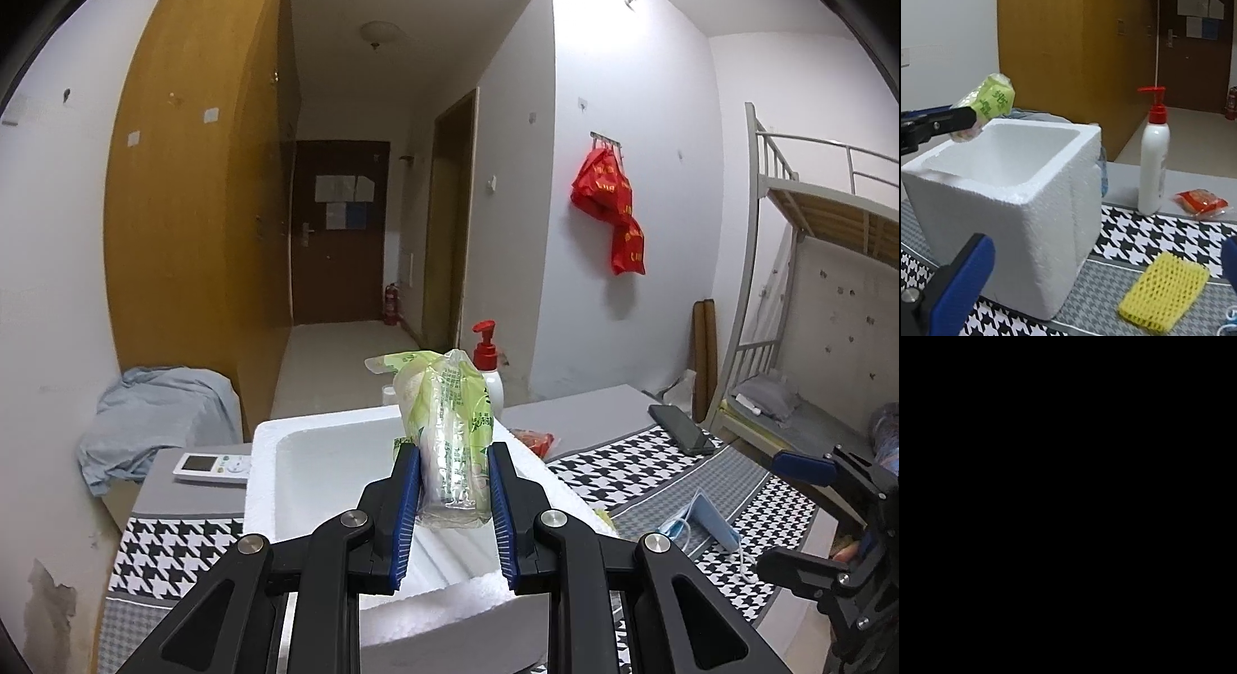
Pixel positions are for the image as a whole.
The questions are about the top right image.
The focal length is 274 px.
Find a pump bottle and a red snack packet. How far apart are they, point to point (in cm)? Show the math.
Pump bottle: pixel (1153, 156), depth ≈ 38.9 cm
Red snack packet: pixel (1201, 202), depth ≈ 42.4 cm
Difference in the image plane ≈ 11.3 cm
Depth difference = 42.4 - 38.9 = 3.5 cm
Distance = sqrt(difference in the image plane^2 + depth difference^2) = sqrt(11.3^2 + 3.5^2) = 11.8 cm
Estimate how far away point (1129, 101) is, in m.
2.522
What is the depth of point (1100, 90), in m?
1.730
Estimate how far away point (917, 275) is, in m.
0.285
